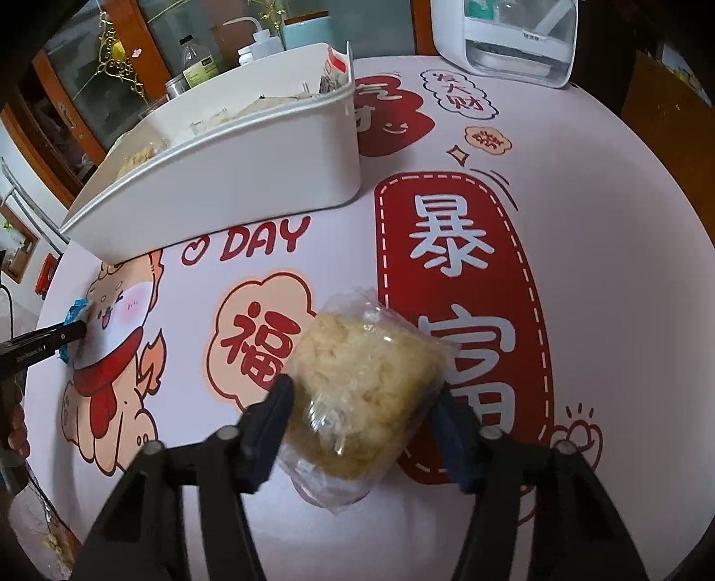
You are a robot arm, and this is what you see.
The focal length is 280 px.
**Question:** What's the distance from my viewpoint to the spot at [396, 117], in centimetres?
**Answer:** 23.8 centimetres

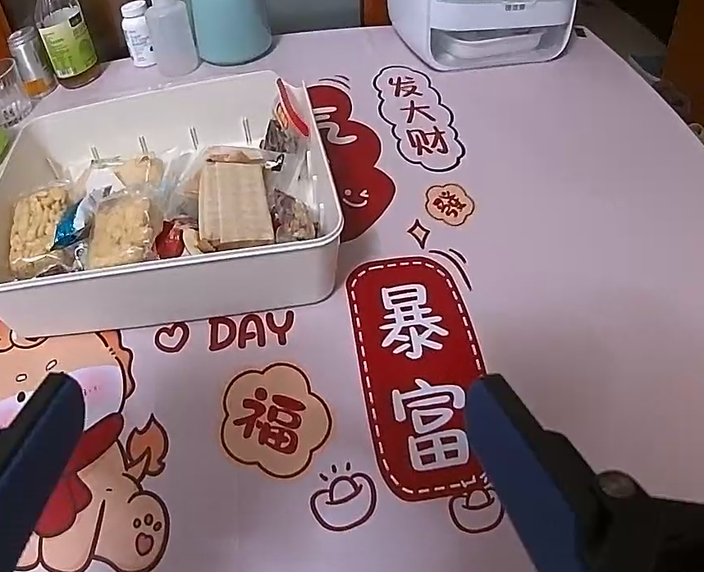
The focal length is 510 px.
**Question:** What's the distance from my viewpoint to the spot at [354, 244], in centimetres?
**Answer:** 44.9 centimetres

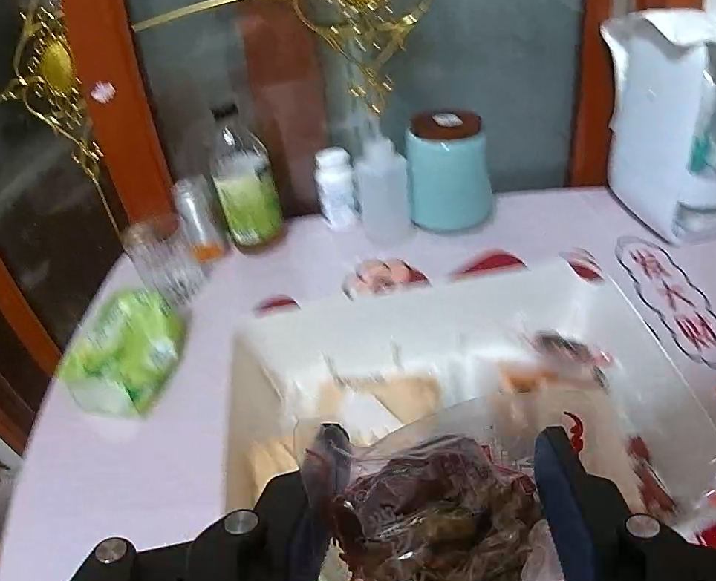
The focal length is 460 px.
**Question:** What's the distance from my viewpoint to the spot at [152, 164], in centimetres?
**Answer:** 57.6 centimetres

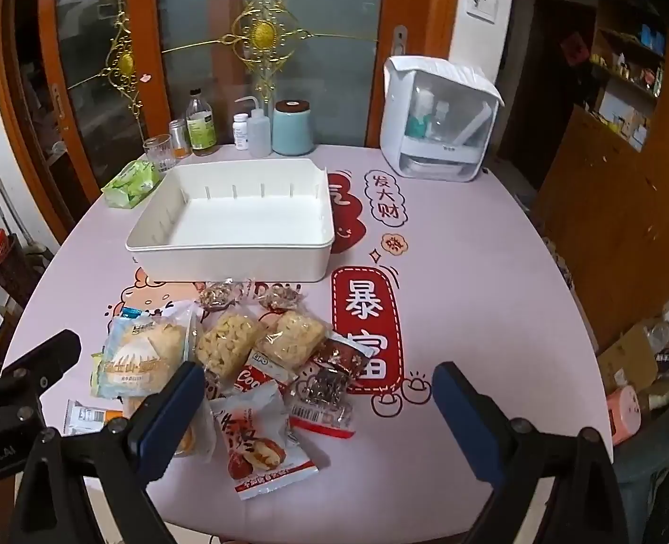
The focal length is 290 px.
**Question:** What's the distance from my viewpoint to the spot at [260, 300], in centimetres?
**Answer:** 36.7 centimetres

